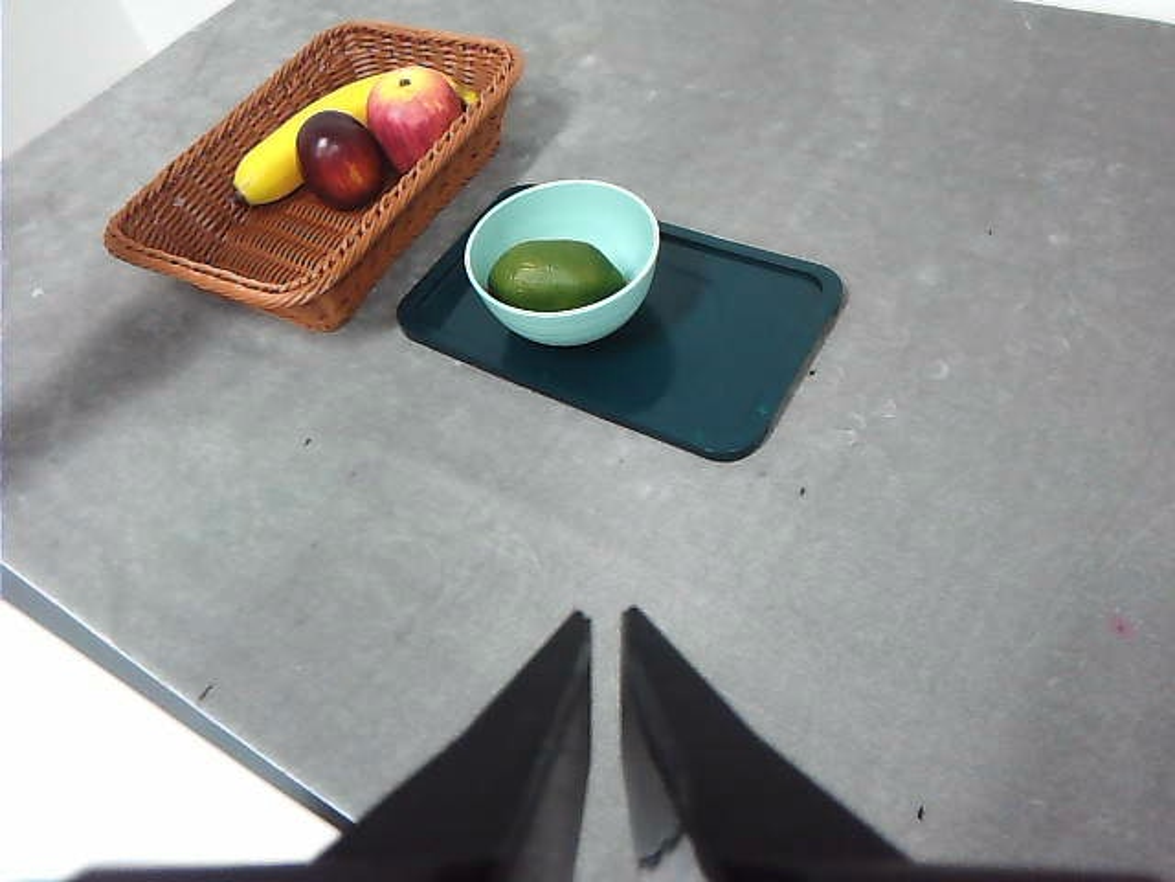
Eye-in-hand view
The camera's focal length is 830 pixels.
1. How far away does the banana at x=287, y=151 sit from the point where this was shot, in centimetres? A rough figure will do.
around 61 centimetres
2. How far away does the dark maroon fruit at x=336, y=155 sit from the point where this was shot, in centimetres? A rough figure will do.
around 59 centimetres
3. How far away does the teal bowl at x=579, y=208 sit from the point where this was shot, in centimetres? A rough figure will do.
around 54 centimetres
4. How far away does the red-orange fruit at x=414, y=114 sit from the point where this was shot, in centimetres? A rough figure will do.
around 59 centimetres
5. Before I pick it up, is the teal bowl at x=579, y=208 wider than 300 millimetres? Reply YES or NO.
NO
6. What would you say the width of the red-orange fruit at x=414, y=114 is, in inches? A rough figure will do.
around 3 inches
